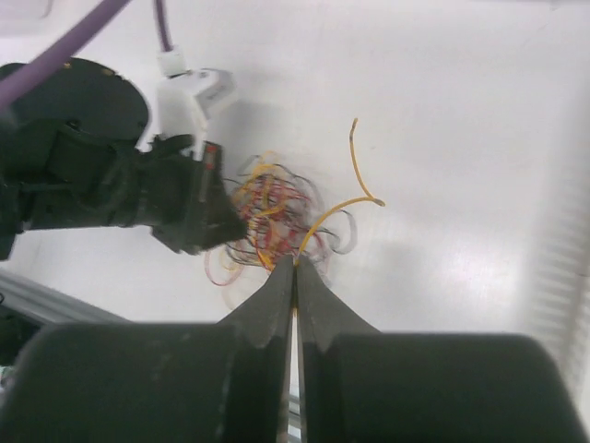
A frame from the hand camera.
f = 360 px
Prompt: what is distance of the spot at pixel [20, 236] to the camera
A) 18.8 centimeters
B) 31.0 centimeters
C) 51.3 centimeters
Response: C) 51.3 centimeters

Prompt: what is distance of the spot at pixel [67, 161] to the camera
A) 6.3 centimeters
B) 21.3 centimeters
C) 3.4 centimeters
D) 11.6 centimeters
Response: B) 21.3 centimeters

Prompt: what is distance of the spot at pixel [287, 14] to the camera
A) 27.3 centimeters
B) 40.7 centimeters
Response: B) 40.7 centimeters

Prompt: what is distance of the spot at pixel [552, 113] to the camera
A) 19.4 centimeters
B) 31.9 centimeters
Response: B) 31.9 centimeters

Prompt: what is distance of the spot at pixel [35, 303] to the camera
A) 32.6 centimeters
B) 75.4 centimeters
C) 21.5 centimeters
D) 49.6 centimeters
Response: D) 49.6 centimeters

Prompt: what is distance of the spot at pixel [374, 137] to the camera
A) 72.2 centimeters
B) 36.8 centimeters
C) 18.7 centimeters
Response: B) 36.8 centimeters

